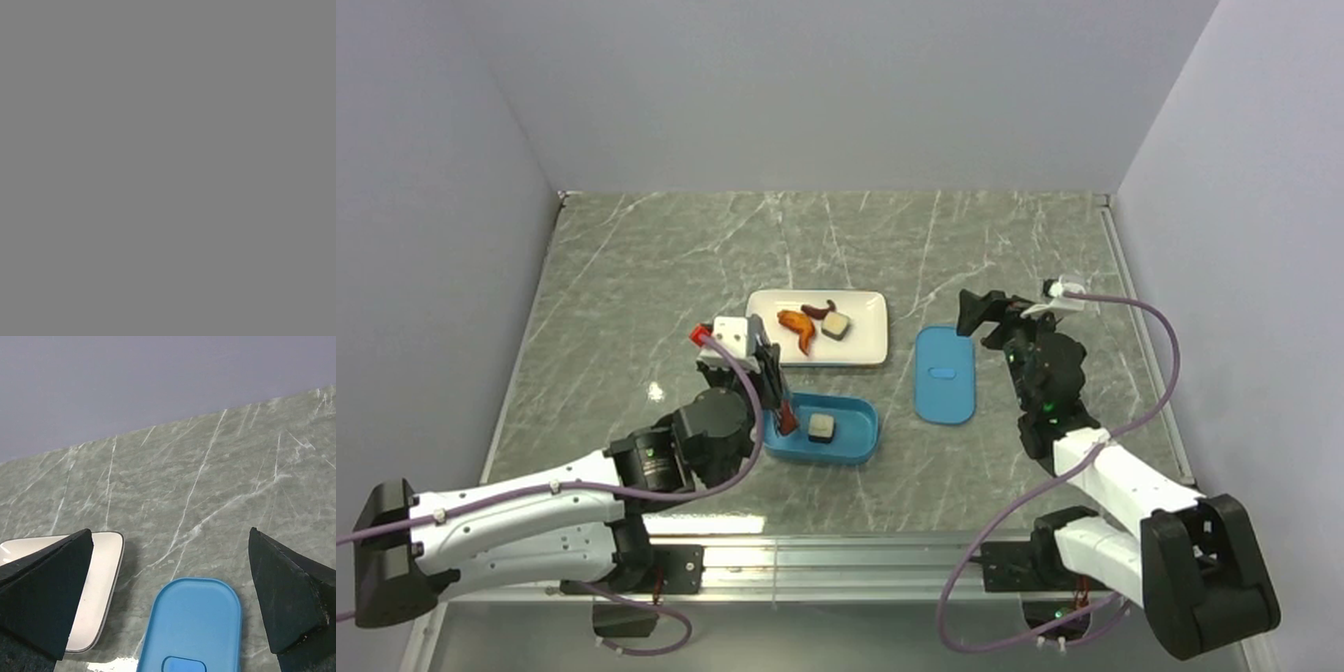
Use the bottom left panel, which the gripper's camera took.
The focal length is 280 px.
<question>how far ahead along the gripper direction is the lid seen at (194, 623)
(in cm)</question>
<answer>Roughly 0.7 cm ahead of the tips.</answer>
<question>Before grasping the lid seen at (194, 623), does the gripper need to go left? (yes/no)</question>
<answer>no</answer>
